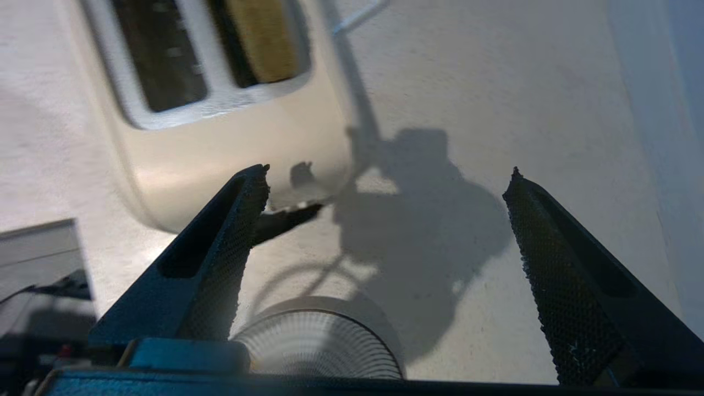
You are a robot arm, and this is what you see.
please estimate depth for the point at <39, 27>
roughly 31.0 cm

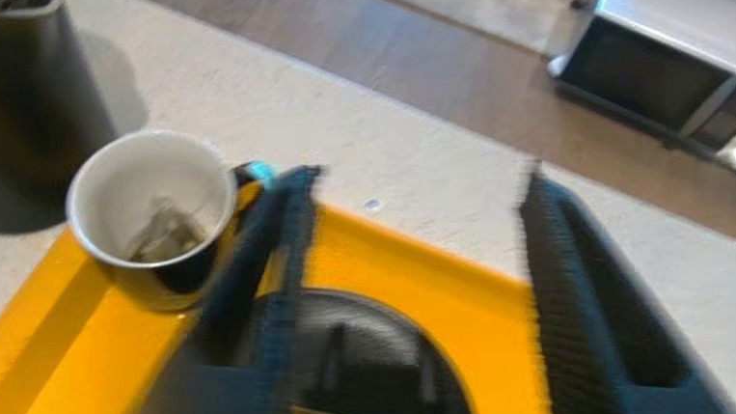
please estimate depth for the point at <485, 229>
roughly 50.1 cm

